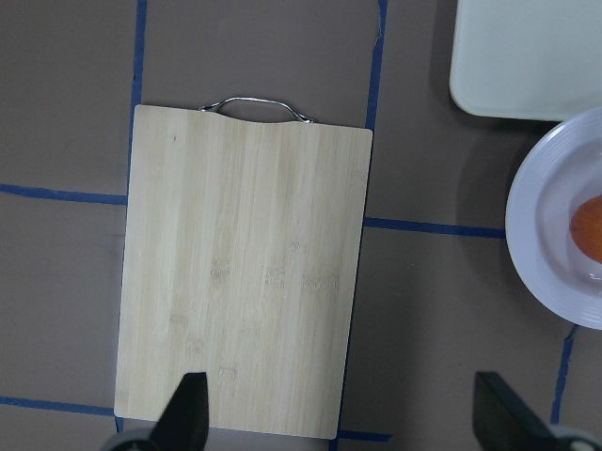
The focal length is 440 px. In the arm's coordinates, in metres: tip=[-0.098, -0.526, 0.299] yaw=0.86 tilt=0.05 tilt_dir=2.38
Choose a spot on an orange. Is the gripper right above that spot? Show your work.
Orange: at (586, 221)
Going straight down, the gripper lands at: (317, 265)
Error right in the picture ~ 0.270 m
Error up in the picture ~ 0.041 m
Picture right, in the arm's axes = (cos(yaw), sin(yaw)) = (cos(0.86), sin(0.86)) = (0.652, 0.758)
Picture up, in the arm's axes = (-sin(yaw), cos(yaw)) = (-0.758, 0.652)
Move = error right * picture right + error up * picture up = 0.270 * (0.652, 0.758) + 0.041 * (-0.758, 0.652) = (0.145, 0.231) m
Goal = tip + move = (-0.098, -0.526) + (0.145, 0.231) = (0.047, -0.295) m
Distance to move = sqrt(0.145**2 + 0.231**2) = 0.273 m
Lined up (within 0.02 m)? 0.273 >= 0.02, so no
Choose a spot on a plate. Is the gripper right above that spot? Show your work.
Plate: at (559, 176)
Going straight down, the gripper lands at: (317, 265)
Error right in the picture ~ 0.238 m
Error up in the picture ~ 0.086 m
Picture right, in the arm's axes = (cos(yaw), sin(yaw)) = (cos(0.86), sin(0.86)) = (0.652, 0.758)
Picture up, in the arm's axes = (-sin(yaw), cos(yaw)) = (-0.758, 0.652)
Move = error right * picture right + error up * picture up = 0.238 * (0.652, 0.758) + 0.086 * (-0.758, 0.652) = (0.090, 0.236) m
Goal = tip + move = (-0.098, -0.526) + (0.090, 0.236) = (-0.008, -0.290) m
Distance to move = sqrt(0.090**2 + 0.236**2) = 0.253 m
Lined up (within 0.02 m)? 0.253 >= 0.02, so no
